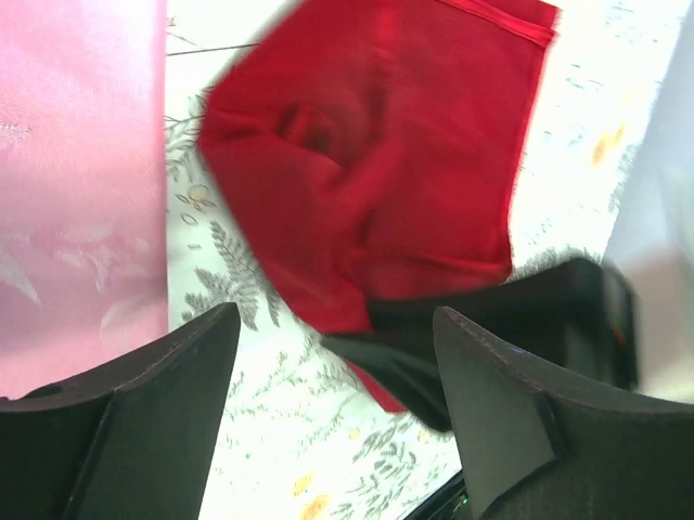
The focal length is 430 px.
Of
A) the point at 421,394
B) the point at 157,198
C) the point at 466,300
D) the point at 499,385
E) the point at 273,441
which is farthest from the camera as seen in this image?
the point at 273,441

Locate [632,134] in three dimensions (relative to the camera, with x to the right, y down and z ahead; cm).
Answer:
(31.1, -13.7, 44.4)

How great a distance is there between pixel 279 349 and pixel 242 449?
6.2 cm

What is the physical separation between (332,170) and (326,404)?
0.495ft

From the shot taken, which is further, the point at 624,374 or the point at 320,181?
the point at 320,181

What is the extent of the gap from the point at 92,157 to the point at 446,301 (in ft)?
0.49

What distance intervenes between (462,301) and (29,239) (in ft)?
0.54

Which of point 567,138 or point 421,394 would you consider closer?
point 421,394

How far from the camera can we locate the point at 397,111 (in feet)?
0.71

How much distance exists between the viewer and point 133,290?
15.1 centimetres

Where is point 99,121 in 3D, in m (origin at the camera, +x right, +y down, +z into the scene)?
(-0.074, -0.044, 0.130)

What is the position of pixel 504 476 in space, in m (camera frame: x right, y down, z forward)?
(0.034, 0.044, 0.087)

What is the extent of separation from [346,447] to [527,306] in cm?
18.9

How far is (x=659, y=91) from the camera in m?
0.48

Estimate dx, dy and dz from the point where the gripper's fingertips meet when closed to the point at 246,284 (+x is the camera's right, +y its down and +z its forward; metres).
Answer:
(-0.041, -0.009, 0.046)

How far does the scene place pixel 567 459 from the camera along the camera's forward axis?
0.06 meters

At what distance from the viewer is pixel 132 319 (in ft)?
0.51

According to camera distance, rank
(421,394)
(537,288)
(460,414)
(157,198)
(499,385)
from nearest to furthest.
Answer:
1. (499,385)
2. (460,414)
3. (157,198)
4. (537,288)
5. (421,394)

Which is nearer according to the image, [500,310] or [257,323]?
[500,310]

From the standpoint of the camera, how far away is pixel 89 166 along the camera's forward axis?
132 millimetres

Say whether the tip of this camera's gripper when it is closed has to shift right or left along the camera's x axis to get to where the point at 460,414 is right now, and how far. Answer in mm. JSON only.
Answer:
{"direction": "right", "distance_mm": 35}

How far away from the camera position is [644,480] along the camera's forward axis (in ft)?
0.17

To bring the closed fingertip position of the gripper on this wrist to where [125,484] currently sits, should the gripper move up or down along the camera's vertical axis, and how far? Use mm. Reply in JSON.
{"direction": "down", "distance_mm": 20}

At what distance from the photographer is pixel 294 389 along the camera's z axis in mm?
243

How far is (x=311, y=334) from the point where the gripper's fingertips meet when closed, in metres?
0.09

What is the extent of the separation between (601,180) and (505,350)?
1.367 ft

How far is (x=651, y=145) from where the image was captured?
494 mm
